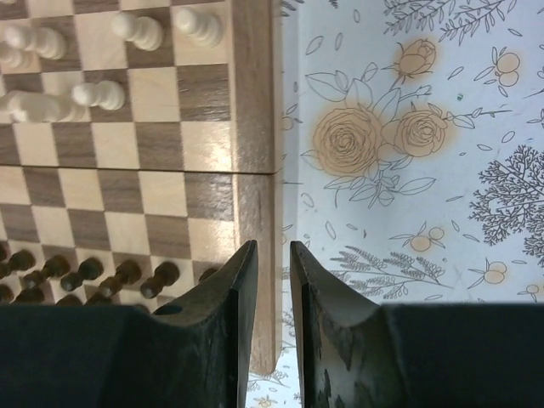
1. If I poke the dark brown pawn seen at (127, 272) on its left side, will it slide toward the centre of the photo?
[1] no
[2] yes
[2]
2. If this image were displayed mirrored, would the dark brown pawn seen at (127, 272) show up on the left or right half?
[1] right
[2] left
[1]
